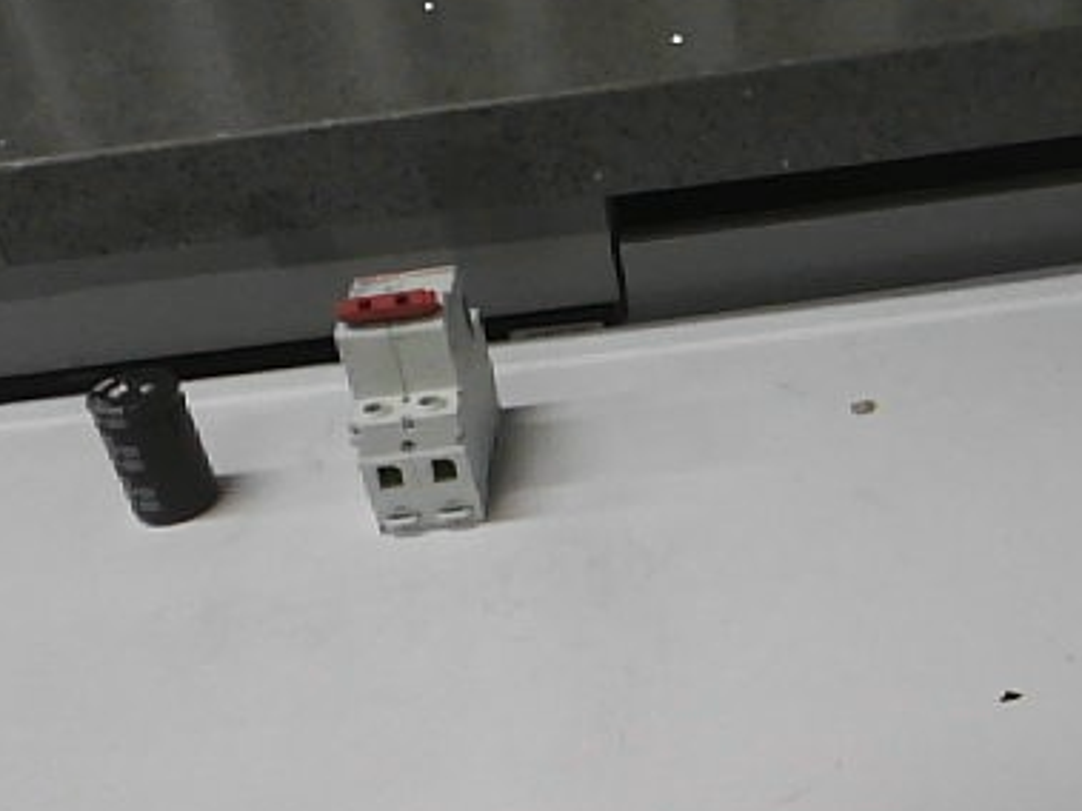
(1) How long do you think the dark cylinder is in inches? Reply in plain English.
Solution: Looks like 2.1 inches.
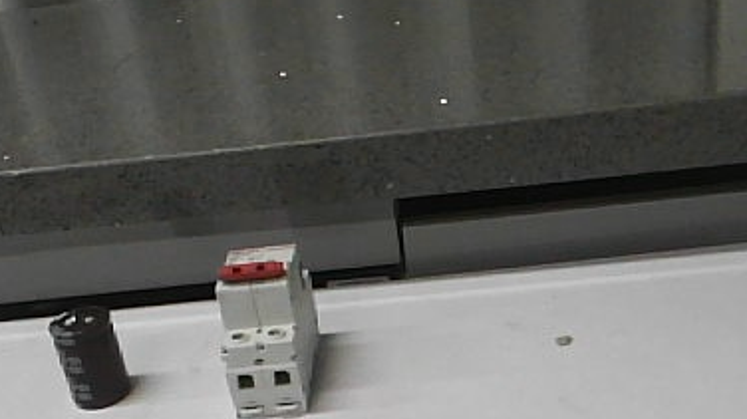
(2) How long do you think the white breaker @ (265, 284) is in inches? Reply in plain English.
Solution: Looks like 3.2 inches.
